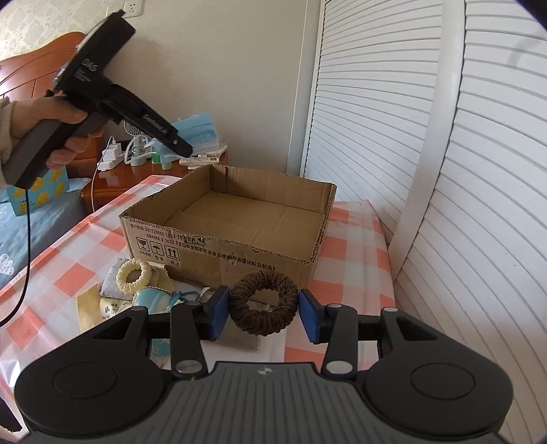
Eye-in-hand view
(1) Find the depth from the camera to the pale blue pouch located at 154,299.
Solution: 0.237 metres
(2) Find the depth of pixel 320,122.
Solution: 0.869 metres
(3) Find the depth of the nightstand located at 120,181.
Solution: 0.721 metres
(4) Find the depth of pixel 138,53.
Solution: 0.761 metres
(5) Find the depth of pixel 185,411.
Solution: 0.041 metres
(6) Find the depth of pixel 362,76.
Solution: 0.534 metres
